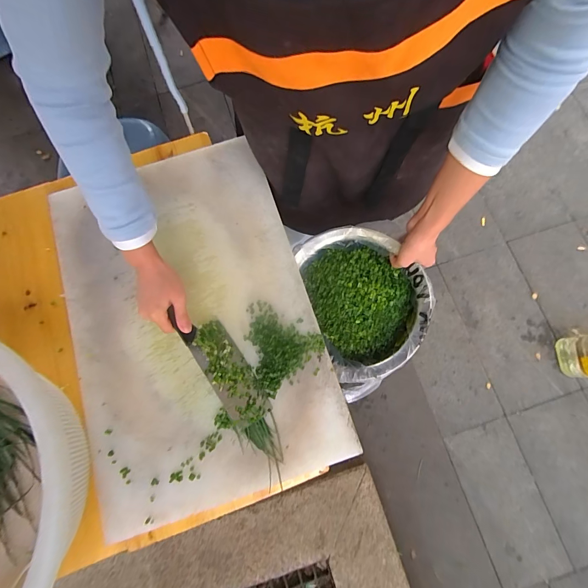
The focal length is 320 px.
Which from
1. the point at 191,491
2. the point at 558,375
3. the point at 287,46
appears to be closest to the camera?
the point at 287,46

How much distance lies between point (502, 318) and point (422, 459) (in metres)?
0.588

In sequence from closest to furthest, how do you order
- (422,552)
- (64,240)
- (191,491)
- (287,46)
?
1. (287,46)
2. (191,491)
3. (64,240)
4. (422,552)

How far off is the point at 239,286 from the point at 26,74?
352 mm

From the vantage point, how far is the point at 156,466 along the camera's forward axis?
1.594ft

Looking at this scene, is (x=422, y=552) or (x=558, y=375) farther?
(x=558, y=375)

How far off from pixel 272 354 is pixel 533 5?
464 mm

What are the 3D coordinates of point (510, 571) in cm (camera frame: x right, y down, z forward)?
(67.4, 86.5, 99.7)

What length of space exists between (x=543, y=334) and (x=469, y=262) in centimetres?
36.1

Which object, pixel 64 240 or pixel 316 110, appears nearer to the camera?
pixel 316 110

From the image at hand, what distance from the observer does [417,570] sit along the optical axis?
0.988 metres

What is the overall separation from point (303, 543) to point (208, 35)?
1.138 m

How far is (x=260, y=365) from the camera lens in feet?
1.688

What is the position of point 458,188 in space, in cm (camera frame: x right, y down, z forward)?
(20.9, -13.4, 40.7)

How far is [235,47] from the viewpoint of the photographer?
239mm

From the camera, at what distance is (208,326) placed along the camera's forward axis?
50.9cm

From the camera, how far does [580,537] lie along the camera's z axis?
1003 millimetres

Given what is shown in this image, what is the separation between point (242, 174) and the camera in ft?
1.943

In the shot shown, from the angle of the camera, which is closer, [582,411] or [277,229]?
[277,229]

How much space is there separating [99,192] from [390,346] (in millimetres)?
499

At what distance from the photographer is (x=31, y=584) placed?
1.132ft

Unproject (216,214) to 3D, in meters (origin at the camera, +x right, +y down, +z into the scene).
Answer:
(-0.139, -0.143, 0.574)

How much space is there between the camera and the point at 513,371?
1136 millimetres
